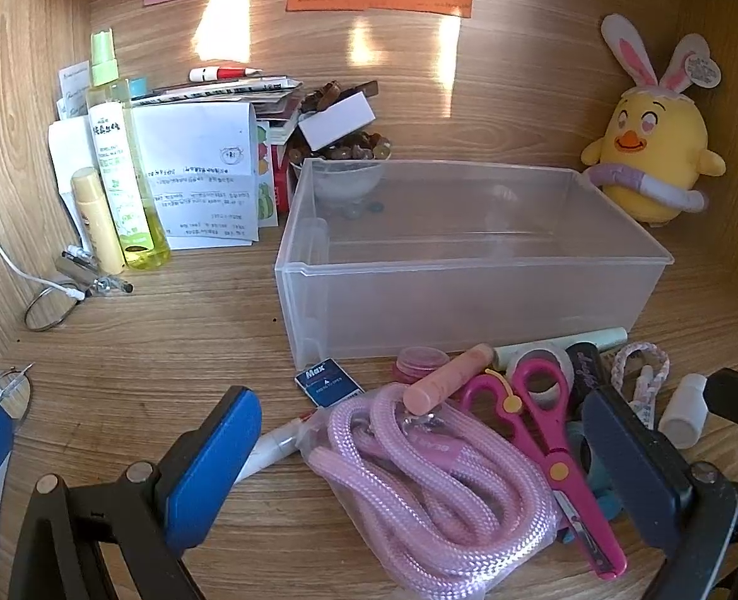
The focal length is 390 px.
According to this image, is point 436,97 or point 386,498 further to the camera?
point 436,97

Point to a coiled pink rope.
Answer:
(442, 491)

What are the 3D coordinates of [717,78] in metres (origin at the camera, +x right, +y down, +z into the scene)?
(0.419, -0.273, 0.269)

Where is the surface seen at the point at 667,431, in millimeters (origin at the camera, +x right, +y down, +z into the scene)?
(173, 82, 170)

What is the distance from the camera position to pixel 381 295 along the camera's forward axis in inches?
8.20

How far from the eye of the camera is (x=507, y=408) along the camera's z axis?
0.612 feet

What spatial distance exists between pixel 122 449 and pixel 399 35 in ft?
1.50

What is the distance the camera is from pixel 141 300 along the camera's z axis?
11.49 inches

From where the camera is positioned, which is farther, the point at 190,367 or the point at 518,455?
the point at 190,367

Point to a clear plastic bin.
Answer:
(467,251)

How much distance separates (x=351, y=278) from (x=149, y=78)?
1.285 feet

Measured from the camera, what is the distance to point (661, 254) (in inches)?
8.41

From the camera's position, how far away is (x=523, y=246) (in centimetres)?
34.9

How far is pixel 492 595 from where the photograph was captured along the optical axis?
0.429ft

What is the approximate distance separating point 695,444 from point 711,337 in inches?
5.19

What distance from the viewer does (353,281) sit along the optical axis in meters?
0.20

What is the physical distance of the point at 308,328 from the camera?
22.1cm

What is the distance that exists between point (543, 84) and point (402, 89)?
18.3 centimetres

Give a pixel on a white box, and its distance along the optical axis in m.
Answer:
(338, 121), 0.354 m

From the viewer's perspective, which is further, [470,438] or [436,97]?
[436,97]
